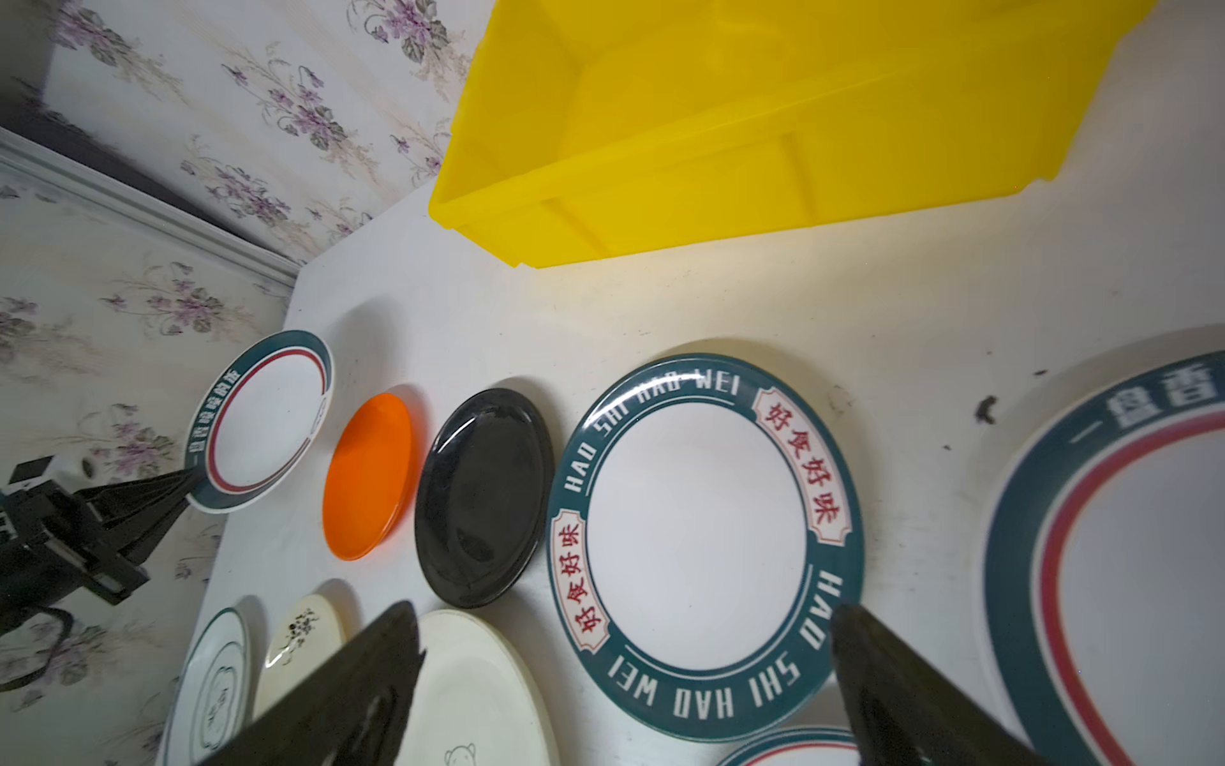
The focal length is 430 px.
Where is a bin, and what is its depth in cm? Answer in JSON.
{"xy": [823, 81], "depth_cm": 16.5}
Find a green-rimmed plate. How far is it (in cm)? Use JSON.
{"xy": [261, 410], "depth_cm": 45.6}
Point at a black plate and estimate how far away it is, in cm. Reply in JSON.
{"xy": [487, 474], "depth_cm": 34.0}
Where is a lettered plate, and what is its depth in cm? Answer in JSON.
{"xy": [704, 528], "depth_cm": 23.4}
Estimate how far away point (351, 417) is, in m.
0.51
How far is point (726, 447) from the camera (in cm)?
23.9
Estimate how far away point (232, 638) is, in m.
0.50
